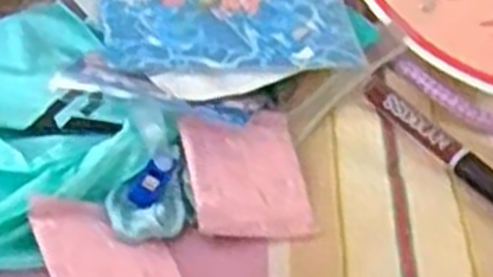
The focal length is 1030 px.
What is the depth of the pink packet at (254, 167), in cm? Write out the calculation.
Edge pixels: (180, 119), (313, 233)
Real size ≈ 8.0 cm
Size in the image = √((313 - 180)² + (233 - 119)²) = 175 px
Depth = focal length × real size / size in the image = 1030 × 8.0 / 175 = 47.1 cm
